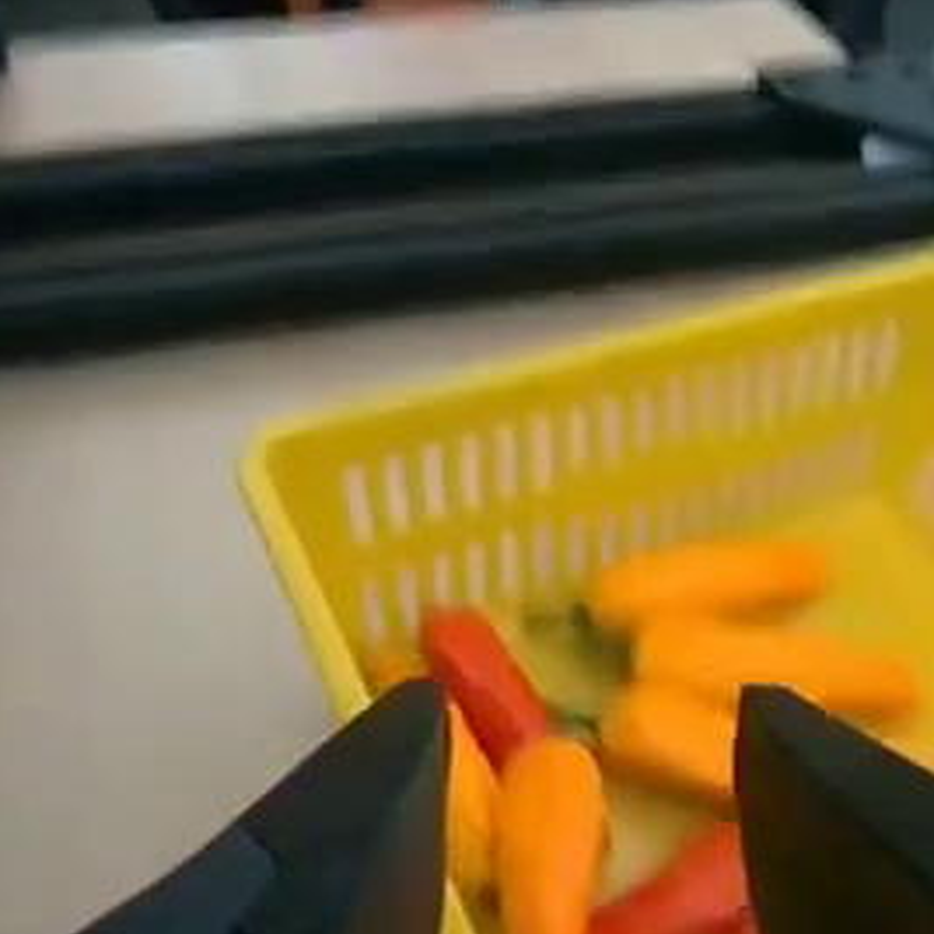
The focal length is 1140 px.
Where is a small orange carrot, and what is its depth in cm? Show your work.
Location: (547, 785)
Edge pixels: (501, 899), (589, 899)
Apparent size = 589 - 501 = 88 px
True size ≈ 1.3 cm
Depth = focal length · true size / apparent size = 1140 · 1.3 / 88 = 16.8 cm
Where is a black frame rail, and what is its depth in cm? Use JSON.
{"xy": [145, 246], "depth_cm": 28.9}
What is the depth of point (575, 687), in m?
0.216
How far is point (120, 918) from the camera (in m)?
0.062
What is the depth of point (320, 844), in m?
0.070
